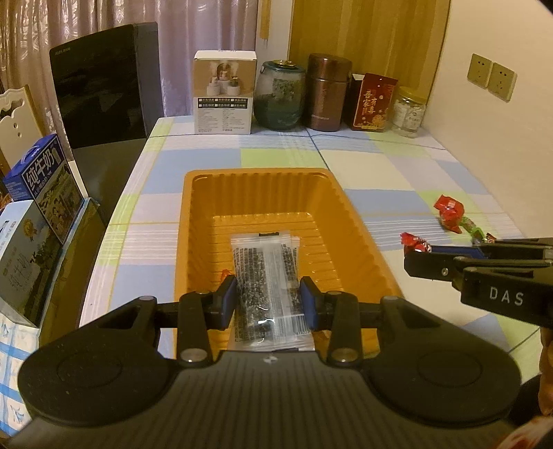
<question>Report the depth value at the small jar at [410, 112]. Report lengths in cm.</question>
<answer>Approximately 62.5 centimetres.</answer>
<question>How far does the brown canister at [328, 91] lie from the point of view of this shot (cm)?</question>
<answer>About 56.8 centimetres.</answer>
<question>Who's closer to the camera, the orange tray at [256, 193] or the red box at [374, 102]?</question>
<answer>The nearer one is the orange tray.</answer>
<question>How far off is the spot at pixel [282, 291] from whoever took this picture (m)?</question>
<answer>I'd estimate 0.148 metres.</answer>
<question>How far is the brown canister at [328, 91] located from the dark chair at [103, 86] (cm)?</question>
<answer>~65.1 centimetres</answer>
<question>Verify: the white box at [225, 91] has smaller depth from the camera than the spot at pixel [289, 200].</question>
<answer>No.</answer>
